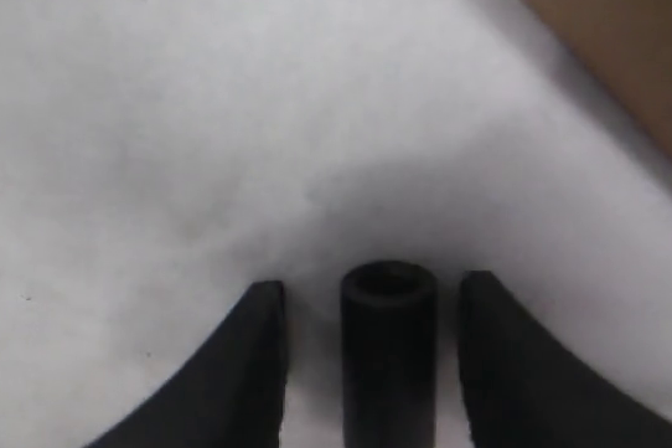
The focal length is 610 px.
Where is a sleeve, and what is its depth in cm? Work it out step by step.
Position in the image: (389, 372)
Edge pixels: (342, 359), (435, 359)
Size in pixels = 435 − 342 = 93 px
Real size ≈ 1.6 cm
Depth = focal length × real size / size in pixels = 610 × 1.6 / 93 = 10.5 cm
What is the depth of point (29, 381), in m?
0.123
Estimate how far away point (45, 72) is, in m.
0.110
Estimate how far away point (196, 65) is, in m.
0.112
